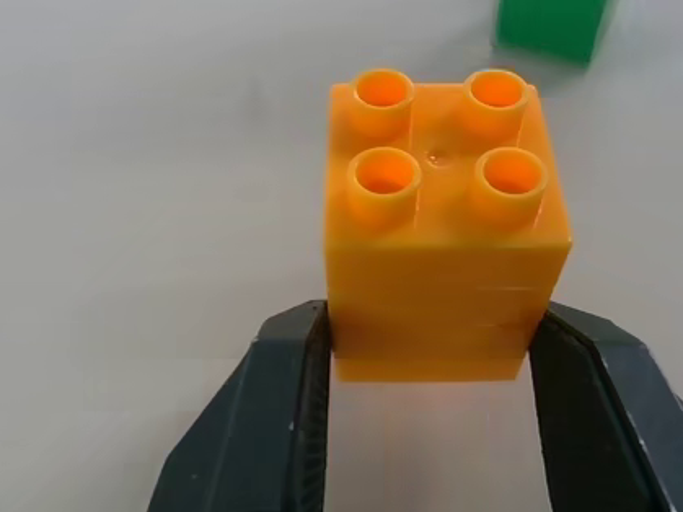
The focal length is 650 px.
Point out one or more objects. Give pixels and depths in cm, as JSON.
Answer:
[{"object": "orange-yellow cube", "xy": [447, 224], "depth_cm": 8.5}]

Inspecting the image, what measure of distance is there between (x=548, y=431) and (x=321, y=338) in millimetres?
34

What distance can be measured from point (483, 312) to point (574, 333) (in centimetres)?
1.3

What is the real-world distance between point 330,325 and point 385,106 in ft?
0.11

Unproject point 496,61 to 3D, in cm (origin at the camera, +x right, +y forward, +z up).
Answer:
(4.8, 19.7, 6.0)

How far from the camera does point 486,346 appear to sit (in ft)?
0.32

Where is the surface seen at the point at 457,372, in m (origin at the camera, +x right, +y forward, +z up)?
(0.018, 0.101, -0.019)

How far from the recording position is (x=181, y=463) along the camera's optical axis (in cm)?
6.5

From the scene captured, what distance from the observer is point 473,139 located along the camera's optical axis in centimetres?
9.4

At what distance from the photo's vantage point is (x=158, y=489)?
0.06 metres

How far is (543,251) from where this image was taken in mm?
82

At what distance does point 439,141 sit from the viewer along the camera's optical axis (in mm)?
94

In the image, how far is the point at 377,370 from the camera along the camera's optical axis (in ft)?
0.34

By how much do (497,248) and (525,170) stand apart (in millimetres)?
11

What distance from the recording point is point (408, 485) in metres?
0.09
